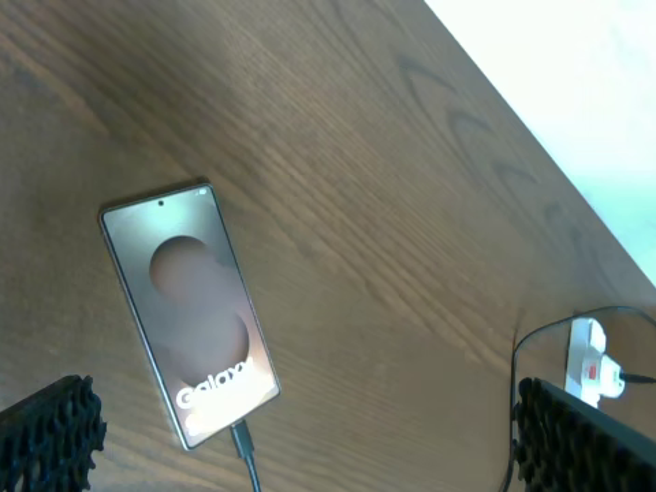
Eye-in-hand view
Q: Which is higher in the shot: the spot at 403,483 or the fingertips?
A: the fingertips
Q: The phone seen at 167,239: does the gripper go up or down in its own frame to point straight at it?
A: down
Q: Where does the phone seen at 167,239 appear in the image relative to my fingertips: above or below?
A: above
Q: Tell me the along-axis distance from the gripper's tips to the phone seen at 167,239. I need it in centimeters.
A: 18.9
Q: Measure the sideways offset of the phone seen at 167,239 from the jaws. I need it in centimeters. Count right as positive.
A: -9.5
